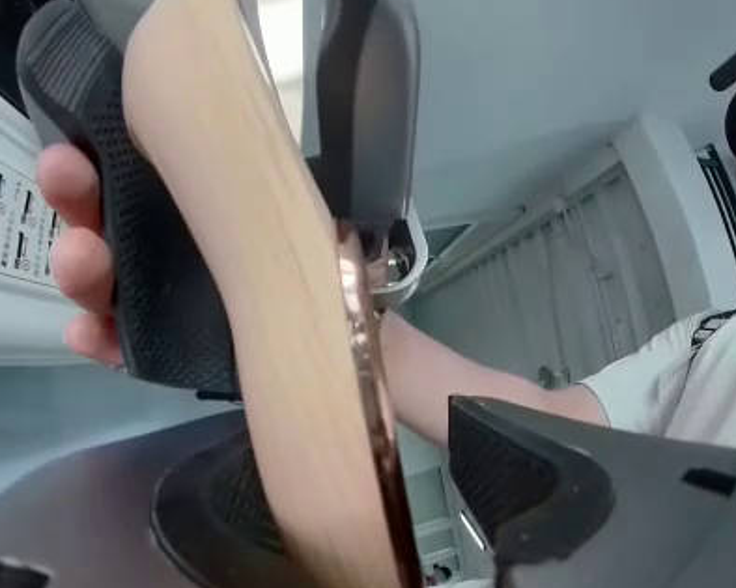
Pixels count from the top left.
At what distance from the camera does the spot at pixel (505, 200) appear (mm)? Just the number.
1704
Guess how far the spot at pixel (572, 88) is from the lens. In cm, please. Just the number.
70.8
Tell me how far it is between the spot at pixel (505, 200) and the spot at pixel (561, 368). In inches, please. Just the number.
58.7
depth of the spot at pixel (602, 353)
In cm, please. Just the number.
160.0
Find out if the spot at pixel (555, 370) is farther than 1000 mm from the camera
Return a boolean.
True
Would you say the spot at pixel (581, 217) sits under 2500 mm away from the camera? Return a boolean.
True
